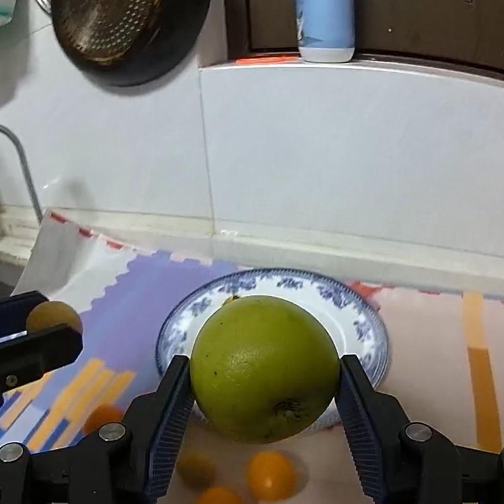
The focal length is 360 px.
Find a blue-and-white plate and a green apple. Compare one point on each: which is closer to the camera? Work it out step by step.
Blue-and-white plate: at (354, 327), depth ≈ 34.4 cm
Green apple: at (264, 360), depth ≈ 9.8 cm
Comparison: 9.8 < 34.4
Answer: green apple
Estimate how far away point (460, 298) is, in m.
0.362
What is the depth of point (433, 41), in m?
0.306
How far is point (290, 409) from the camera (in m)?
0.101
